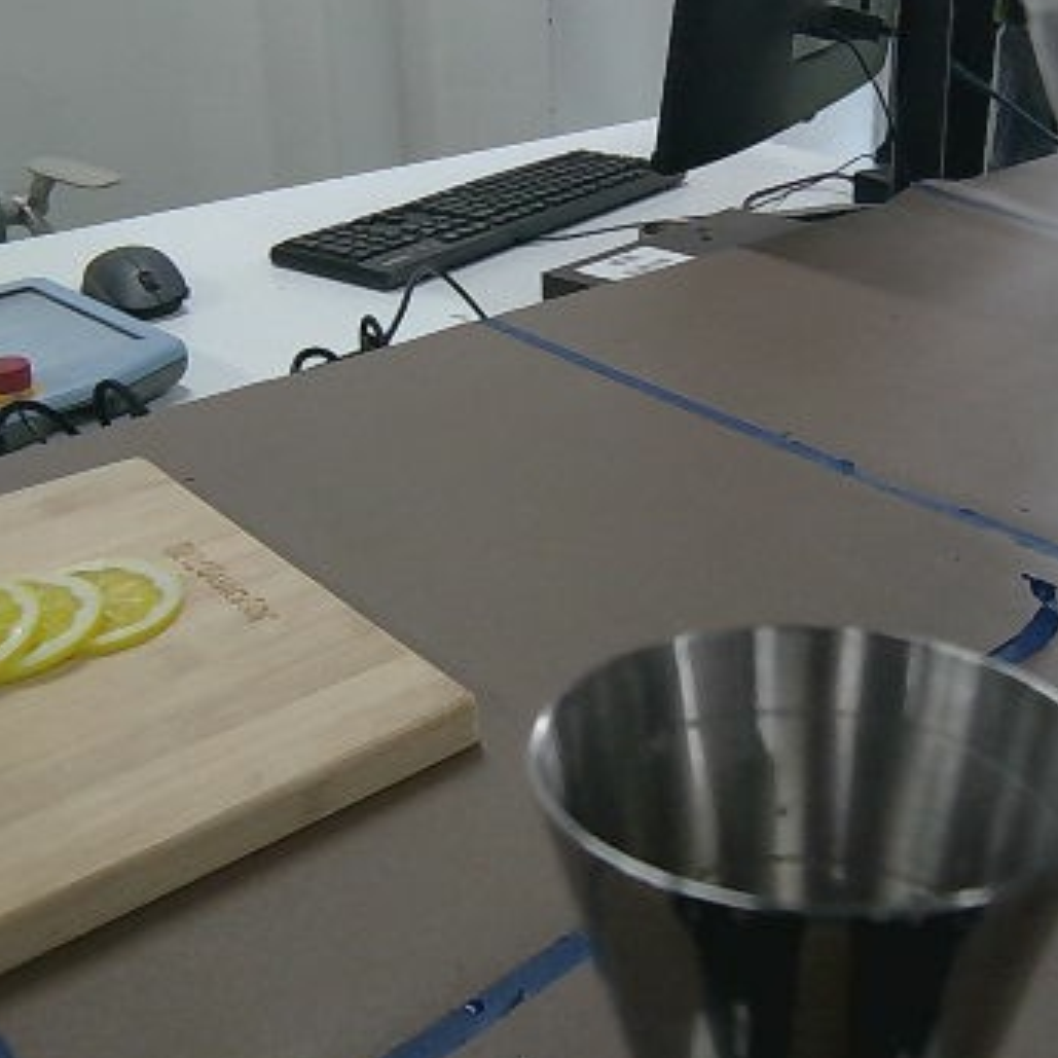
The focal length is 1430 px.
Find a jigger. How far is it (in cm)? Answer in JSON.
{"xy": [828, 831], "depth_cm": 14.4}
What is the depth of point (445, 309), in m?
1.133
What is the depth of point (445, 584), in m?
0.536
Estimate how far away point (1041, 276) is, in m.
0.894
